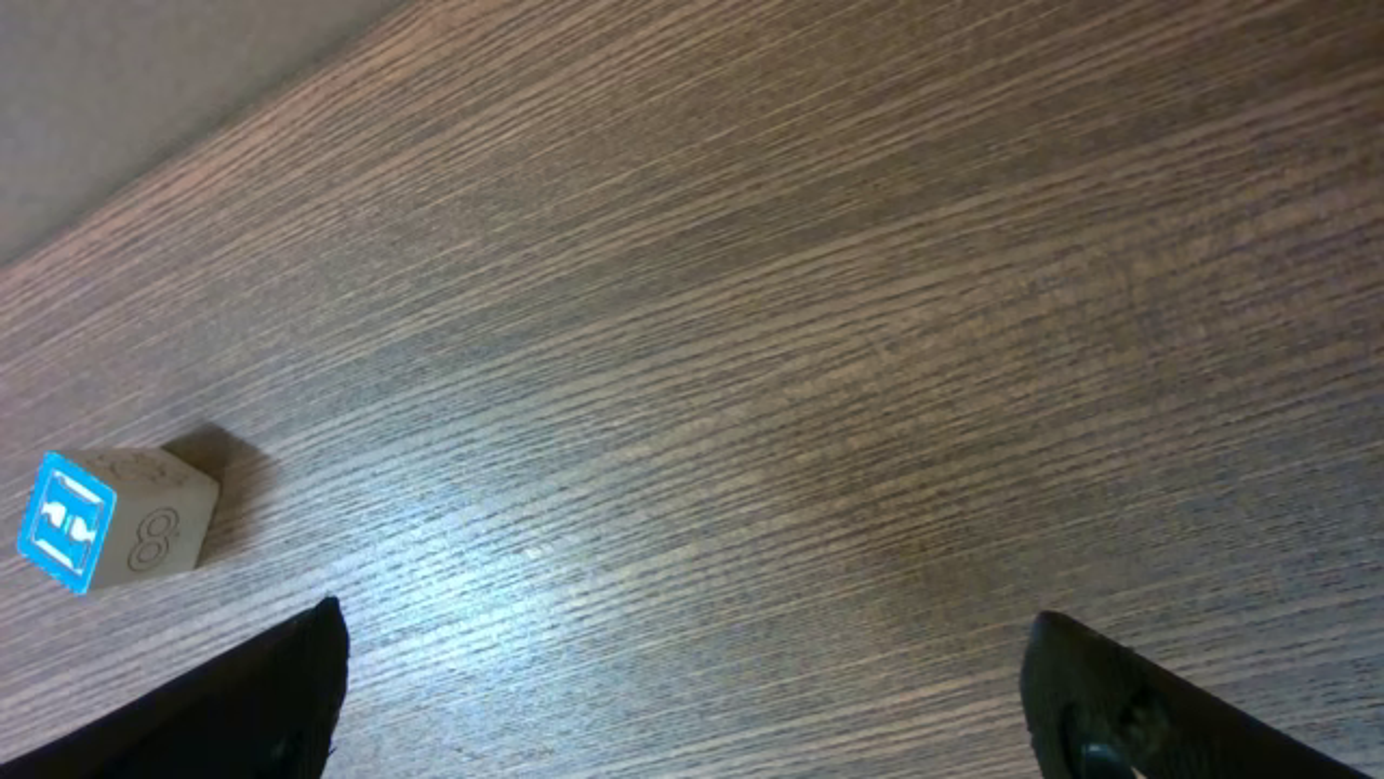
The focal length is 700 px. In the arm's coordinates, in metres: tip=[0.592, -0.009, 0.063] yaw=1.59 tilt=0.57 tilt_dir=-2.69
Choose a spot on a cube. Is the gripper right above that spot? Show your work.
Cube: pixel (117, 518)
Going straight down, the gripper lands at: (764, 563)
Offset right in the picture ≈ -0.165 m
Offset up in the picture ≈ 0.007 m
Picture right, in the arm's axes = (cos(yaw), sin(yaw)) = (cos(1.59), sin(1.59)) = (-0.019, 1.000)
Picture up, in the arm's axes = (-sin(yaw), cos(yaw)) = (-1.000, -0.019)
Move = offset right × picture right + offset up × picture up = -0.165 × (-0.019, 1.000) + 0.007 × (-1.000, -0.019) = (-0.004, -0.165) m
Goal = tip + move = (0.592, -0.009) + (-0.004, -0.165) = (0.588, -0.174) m
Distance to move = √((-0.004)² + (-0.165)²) = 0.165 m
Lined up (within 0.02 m)? 0.165 ≥ 0.02, so no
